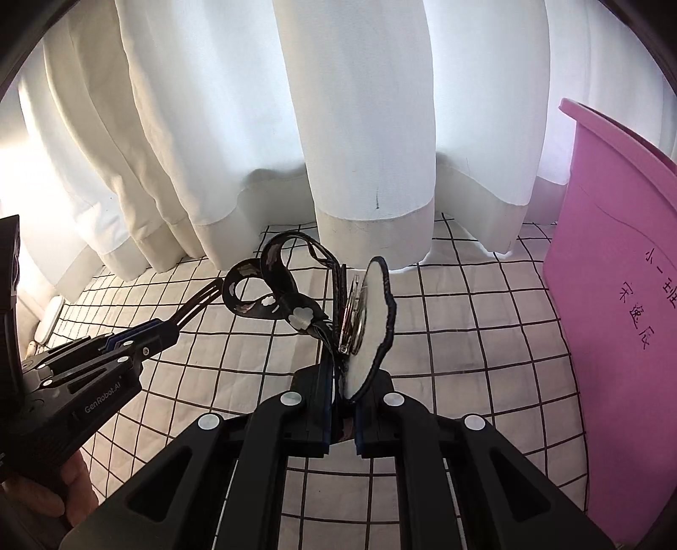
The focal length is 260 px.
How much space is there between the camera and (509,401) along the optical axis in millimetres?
166

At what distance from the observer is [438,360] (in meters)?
0.201

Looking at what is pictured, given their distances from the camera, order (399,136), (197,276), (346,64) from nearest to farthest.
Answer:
(346,64), (399,136), (197,276)

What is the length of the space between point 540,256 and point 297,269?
0.949ft

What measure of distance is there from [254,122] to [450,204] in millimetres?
252

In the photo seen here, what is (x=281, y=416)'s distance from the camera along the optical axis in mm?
71

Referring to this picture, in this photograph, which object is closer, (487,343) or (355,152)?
(355,152)

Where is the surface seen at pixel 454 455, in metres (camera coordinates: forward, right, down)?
(0.063, 0.035, 0.052)

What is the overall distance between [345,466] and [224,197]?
0.915 feet

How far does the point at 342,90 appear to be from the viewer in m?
0.129

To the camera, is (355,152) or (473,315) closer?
(355,152)

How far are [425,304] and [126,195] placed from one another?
38.1cm

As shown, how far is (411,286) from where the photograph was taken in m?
0.250

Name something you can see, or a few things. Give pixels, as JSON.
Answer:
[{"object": "pink plastic box", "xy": [614, 275]}, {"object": "black patterned ribbon", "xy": [271, 292]}, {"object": "round badge", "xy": [372, 322]}]

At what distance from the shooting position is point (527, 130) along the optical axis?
144mm

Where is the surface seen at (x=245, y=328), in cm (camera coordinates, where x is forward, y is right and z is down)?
(25.1, -9.8, 4.1)

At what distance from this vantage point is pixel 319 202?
226mm

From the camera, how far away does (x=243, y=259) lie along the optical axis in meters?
0.313
